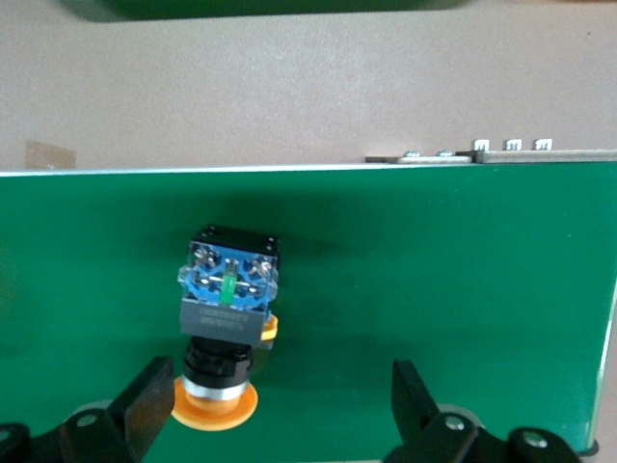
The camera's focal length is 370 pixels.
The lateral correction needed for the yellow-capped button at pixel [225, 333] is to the left.
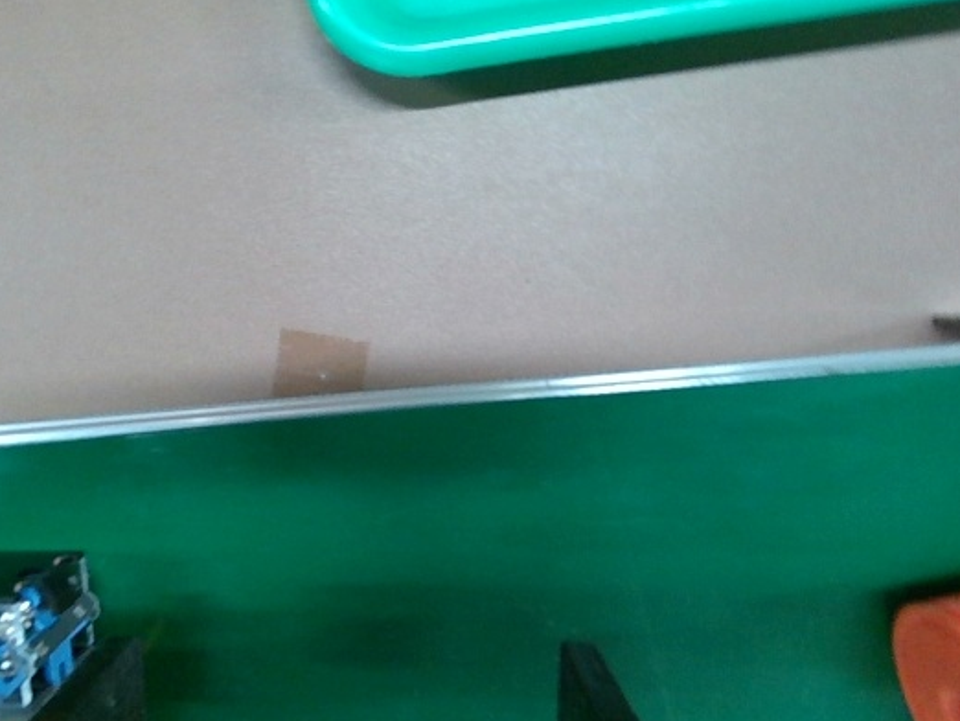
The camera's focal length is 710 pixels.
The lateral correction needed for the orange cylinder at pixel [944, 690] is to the right.
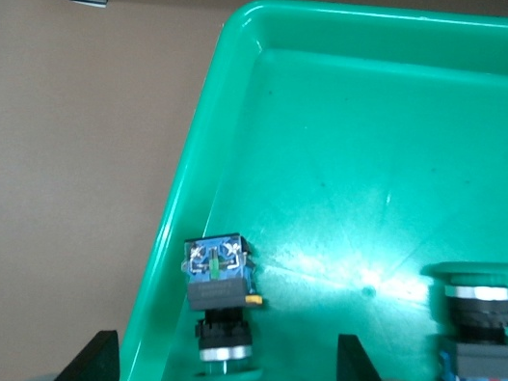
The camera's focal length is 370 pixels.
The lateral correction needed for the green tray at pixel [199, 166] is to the left.
